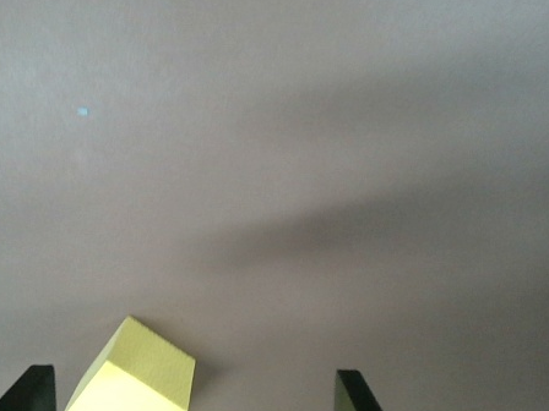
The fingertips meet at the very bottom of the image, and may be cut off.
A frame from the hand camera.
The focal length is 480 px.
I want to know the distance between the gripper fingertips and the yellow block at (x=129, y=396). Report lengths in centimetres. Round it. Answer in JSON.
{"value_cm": 14}
